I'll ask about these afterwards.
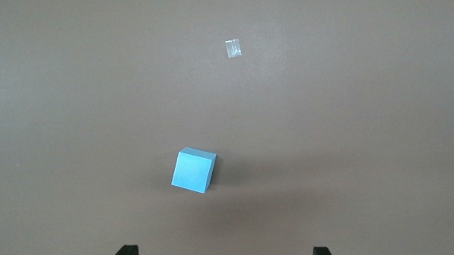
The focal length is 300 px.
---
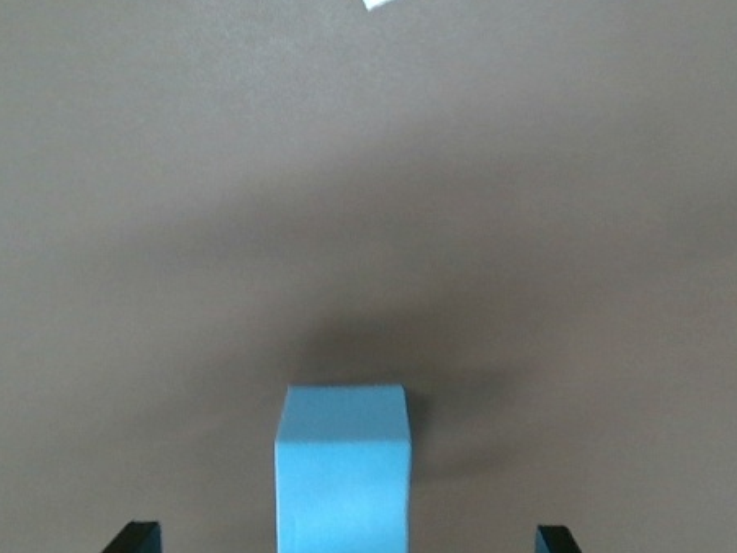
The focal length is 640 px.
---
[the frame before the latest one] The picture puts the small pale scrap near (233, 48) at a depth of 52.8 cm.
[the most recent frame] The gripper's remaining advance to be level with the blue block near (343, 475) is 9.3 cm.
